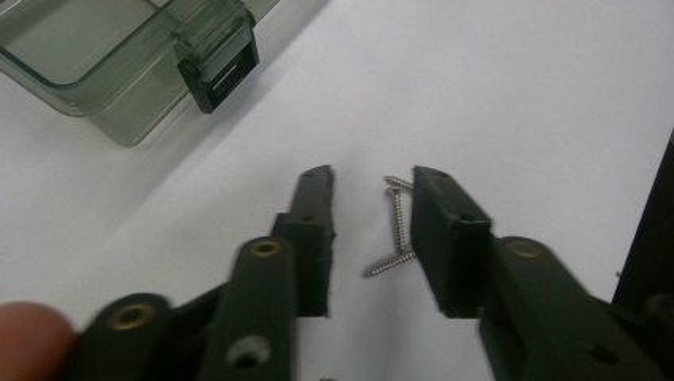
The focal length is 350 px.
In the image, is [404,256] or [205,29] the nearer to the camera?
[205,29]

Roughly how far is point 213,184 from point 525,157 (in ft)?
0.418

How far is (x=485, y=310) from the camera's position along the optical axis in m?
0.073

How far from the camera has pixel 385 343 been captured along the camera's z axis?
0.386ft

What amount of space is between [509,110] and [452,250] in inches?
4.15

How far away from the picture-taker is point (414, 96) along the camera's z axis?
0.143 m

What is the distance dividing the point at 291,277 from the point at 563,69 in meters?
0.172

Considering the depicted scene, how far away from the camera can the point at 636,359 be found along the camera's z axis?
0.047 m

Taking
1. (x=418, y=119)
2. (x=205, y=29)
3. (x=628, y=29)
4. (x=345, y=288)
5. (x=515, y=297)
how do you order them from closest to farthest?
(x=515, y=297)
(x=205, y=29)
(x=345, y=288)
(x=418, y=119)
(x=628, y=29)

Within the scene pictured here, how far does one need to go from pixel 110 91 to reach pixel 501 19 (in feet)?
0.544

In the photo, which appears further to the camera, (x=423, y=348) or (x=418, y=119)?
(x=418, y=119)

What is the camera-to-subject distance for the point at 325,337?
11.4 cm

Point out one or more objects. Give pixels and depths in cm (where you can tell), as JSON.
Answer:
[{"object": "screws", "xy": [399, 224], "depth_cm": 12.8}, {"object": "clear compartment box", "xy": [120, 72]}, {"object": "tabletop", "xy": [515, 96], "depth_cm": 15.5}]

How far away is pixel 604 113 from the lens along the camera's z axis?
164mm

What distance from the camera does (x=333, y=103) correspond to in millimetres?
134

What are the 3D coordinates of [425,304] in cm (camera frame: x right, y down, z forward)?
(3.2, 4.1, 12.4)

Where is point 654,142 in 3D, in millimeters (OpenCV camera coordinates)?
(155, -24, 168)

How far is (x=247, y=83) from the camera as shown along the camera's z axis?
0.128 meters
